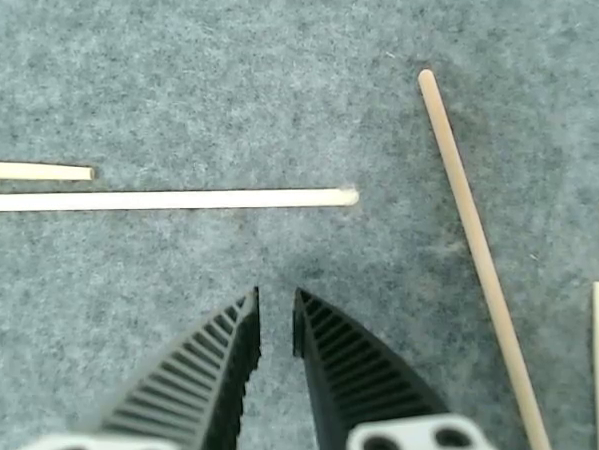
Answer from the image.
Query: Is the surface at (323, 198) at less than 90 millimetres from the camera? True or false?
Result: false
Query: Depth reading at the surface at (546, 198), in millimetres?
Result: 183 millimetres
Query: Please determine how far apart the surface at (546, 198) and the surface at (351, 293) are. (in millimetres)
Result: 88 millimetres
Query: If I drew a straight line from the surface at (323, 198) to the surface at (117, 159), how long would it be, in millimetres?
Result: 84 millimetres
